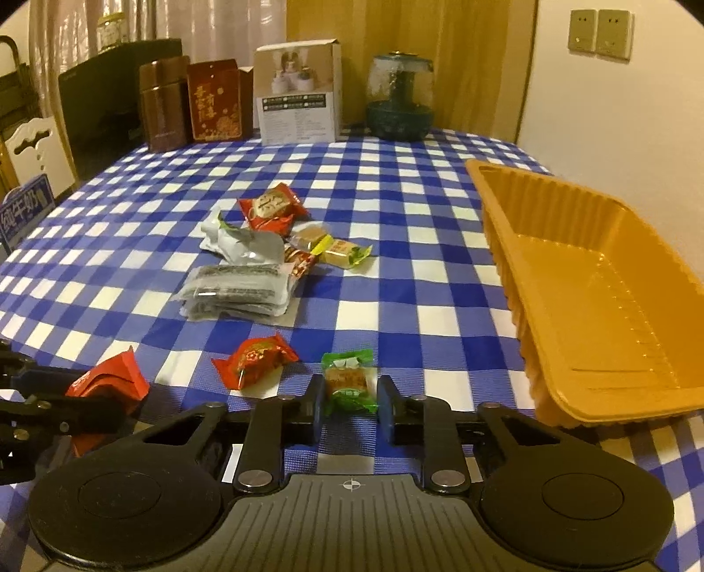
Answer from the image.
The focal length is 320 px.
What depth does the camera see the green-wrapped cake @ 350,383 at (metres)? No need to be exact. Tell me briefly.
It's about 0.15 m away.

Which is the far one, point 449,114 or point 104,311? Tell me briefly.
That would be point 449,114.

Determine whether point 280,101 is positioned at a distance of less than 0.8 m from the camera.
Yes.

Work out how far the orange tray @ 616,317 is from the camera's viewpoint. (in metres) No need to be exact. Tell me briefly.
I'd say 0.22 m.

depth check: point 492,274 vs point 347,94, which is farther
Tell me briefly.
That's point 347,94.

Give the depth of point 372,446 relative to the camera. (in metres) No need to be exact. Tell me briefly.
I'd estimate 0.15 m.

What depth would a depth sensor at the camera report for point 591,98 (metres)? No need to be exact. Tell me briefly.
Around 0.33 m.

